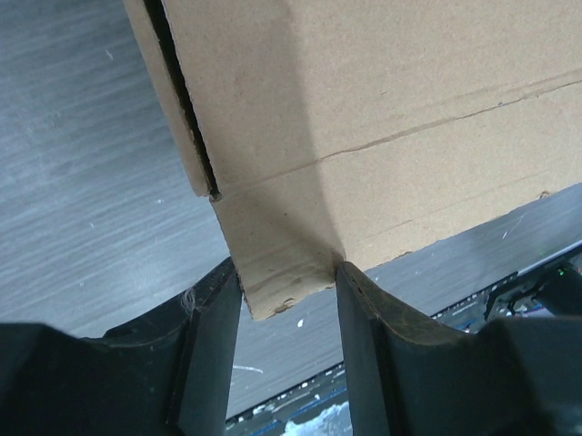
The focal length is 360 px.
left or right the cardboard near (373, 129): right
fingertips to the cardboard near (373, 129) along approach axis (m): 0.023
